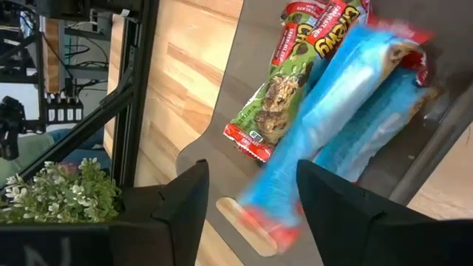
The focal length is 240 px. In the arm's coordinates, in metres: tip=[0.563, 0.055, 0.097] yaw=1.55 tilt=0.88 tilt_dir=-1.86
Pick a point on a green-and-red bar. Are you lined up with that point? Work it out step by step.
Green-and-red bar: at (277, 103)
Spot straight below the gripper: (328, 150)
Offset right in the image ≈ -0.034 m
Offset up in the image ≈ 0.028 m
Image right, in the arm's axes = (cos(yaw), sin(yaw)) = (cos(1.55), sin(1.55)) = (0.021, 1.000)
Image up, in the arm's axes = (-sin(yaw), cos(yaw)) = (-1.000, 0.021)
Move = offset right * image right + offset up * image up = -0.034 * (0.021, 1.000) + 0.028 * (-1.000, 0.021) = (-0.029, -0.033) m
New position = tip + move = (0.563, 0.055) + (-0.029, -0.033) = (0.534, 0.022) m
Length of the move = sqrt((-0.029)^2 + (-0.033)^2) = 0.044 m
Lined up (within 0.02 m)? 0.044 >= 0.02, so no
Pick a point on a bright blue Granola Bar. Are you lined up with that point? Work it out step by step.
Bright blue Granola Bar: at (333, 117)
Spot straight below the gripper: (328, 150)
Offset right in the image ≈ 0.004 m
Offset up in the image ≈ 0.021 m
Image right, in the arm's axes = (cos(yaw), sin(yaw)) = (cos(1.55), sin(1.55)) = (0.021, 1.000)
Image up, in the arm's axes = (-sin(yaw), cos(yaw)) = (-1.000, 0.021)
Move = offset right * image right + offset up * image up = 0.004 * (0.021, 1.000) + 0.021 * (-1.000, 0.021) = (-0.021, 0.004) m
New position = tip + move = (0.563, 0.055) + (-0.021, 0.004) = (0.542, 0.059) m
Length of the move = sqrt((-0.021)^2 + 0.004^2) = 0.021 m
Lined up (within 0.02 m)? 0.021 >= 0.02, so no
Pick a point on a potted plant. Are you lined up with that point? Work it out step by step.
Potted plant: at (60, 188)
Spot straight below the gripper: (328, 150)
Offset right in the image ≈ -0.233 m
Offset up in the image ≈ -0.065 m
Image right, in the arm's axes = (cos(yaw), sin(yaw)) = (cos(1.55), sin(1.55)) = (0.021, 1.000)
Image up, in the arm's axes = (-sin(yaw), cos(yaw)) = (-1.000, 0.021)
Move = offset right * image right + offset up * image up = -0.233 * (0.021, 1.000) + (-0.065) * (-1.000, 0.021) = (0.060, -0.234) m
New position = tip + move = (0.563, 0.055) + (0.060, -0.234) = (0.623, -0.179) m
Length of the move = sqrt(0.060^2 + (-0.234)^2) = 0.242 m
Lined up (within 0.02 m)? 0.242 >= 0.02, so no
